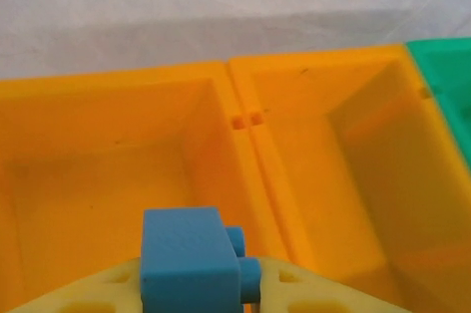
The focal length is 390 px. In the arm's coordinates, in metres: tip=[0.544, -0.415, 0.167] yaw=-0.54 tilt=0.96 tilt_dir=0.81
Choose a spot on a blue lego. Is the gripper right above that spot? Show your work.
Blue lego: pixel (190, 286)
Going straight down, the gripper lands at: (202, 280)
Error right in the picture ≈ -0.009 m
Error up in the picture ≈ -0.003 m
Picture right, in the arm's axes = (cos(yaw), sin(yaw)) = (cos(-0.54), sin(-0.54)) = (0.858, -0.514)
Picture up, in the arm's axes = (-sin(yaw), cos(yaw)) = (0.514, 0.858)
Move = error right · picture right + error up · picture up = -0.009 · (0.858, -0.514) + (-0.003) · (0.514, 0.858) = (-0.009, 0.002) m
Goal = tip + move = (0.544, -0.415) + (-0.009, 0.002) = (0.535, -0.413) m
Length of the move = √((-0.009)² + 0.002²) = 0.009 m
Lined up (within 0.02 m)? 0.009 < 0.02, so yes
